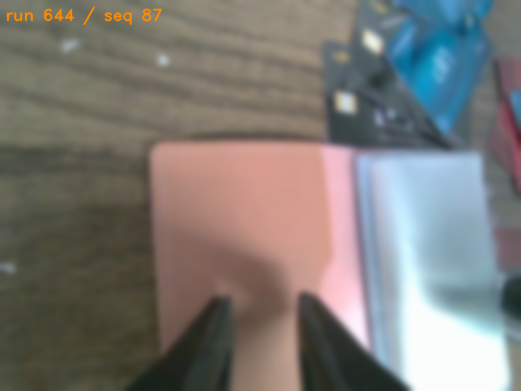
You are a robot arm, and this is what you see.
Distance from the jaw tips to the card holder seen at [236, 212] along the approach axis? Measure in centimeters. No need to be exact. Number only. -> 2
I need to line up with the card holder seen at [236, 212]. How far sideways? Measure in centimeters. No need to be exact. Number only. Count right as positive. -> -1
